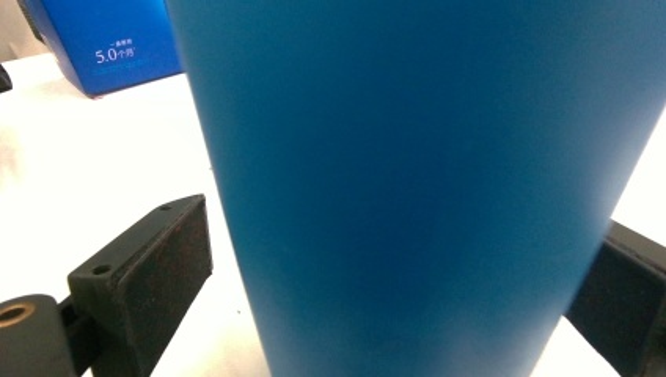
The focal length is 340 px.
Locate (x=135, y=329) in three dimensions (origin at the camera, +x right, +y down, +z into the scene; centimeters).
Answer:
(-3.6, 2.6, 6.2)

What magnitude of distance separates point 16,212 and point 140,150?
0.074 m

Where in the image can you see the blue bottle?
(417,172)

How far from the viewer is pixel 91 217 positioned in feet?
0.583

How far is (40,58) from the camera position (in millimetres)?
434

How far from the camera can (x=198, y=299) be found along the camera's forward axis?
134 mm

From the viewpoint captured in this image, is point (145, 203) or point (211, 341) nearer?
point (211, 341)

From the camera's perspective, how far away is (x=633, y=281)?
6.3 centimetres

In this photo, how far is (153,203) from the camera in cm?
18.4

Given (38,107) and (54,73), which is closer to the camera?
(38,107)

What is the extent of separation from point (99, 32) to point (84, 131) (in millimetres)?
96

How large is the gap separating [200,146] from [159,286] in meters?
0.176

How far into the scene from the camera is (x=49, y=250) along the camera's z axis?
0.160 metres

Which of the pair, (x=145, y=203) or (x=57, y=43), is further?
(x=57, y=43)

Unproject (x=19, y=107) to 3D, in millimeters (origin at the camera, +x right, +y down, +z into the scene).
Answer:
(-279, -73, 303)

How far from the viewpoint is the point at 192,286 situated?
3.33 inches

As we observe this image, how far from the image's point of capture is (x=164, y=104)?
0.956ft

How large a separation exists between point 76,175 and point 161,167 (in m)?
0.052
